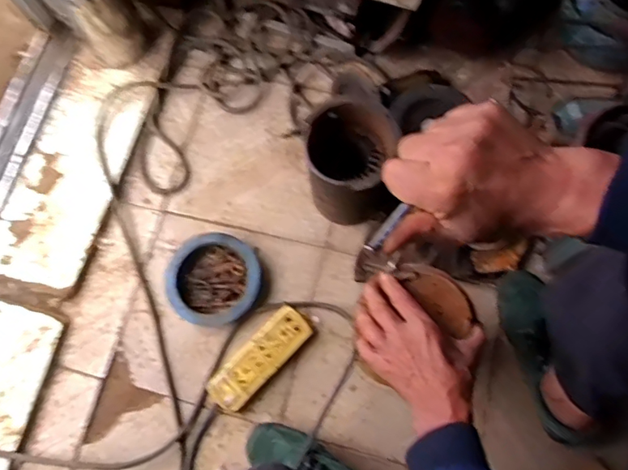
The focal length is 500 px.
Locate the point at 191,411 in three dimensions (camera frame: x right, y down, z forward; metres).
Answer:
(-0.205, 0.295, 0.827)

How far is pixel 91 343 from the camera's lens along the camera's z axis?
87.1 cm

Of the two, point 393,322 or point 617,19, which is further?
point 617,19

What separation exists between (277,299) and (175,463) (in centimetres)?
31.2

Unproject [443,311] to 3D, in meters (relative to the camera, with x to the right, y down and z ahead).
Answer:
(0.155, 0.092, 0.599)

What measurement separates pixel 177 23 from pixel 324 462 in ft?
2.906

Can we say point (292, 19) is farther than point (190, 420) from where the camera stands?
Yes

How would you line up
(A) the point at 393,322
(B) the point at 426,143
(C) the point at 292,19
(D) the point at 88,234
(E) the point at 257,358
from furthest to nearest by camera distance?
(C) the point at 292,19
(D) the point at 88,234
(E) the point at 257,358
(A) the point at 393,322
(B) the point at 426,143

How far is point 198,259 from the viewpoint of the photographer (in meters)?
0.885

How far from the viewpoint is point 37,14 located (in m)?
0.998

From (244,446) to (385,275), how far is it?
40.2cm

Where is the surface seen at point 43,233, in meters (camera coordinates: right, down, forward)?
(-0.511, -0.002, 0.932)

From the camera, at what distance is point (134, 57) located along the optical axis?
101.4 cm

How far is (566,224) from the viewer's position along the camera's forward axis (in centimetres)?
34.1

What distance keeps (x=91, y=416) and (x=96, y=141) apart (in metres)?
0.519

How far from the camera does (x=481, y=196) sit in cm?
32.9

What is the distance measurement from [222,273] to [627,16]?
0.842 m

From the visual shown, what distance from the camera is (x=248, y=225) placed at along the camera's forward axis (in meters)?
0.918

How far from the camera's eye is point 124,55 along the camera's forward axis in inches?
39.55

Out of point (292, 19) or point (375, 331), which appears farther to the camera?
point (292, 19)

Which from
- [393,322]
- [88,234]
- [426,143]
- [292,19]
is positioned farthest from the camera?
[292,19]

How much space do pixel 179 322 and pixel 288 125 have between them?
419 millimetres

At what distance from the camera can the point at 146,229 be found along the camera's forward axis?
0.923 m
